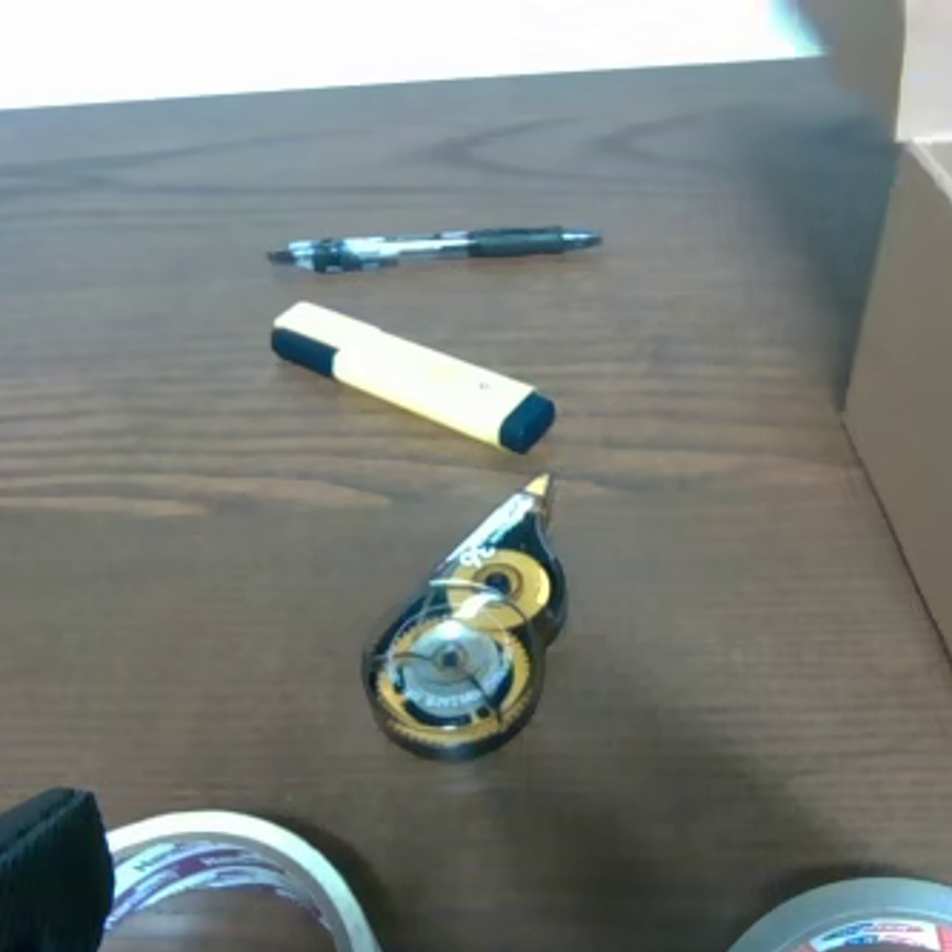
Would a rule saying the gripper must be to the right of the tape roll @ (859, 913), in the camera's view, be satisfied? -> no
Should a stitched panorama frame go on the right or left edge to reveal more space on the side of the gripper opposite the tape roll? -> left
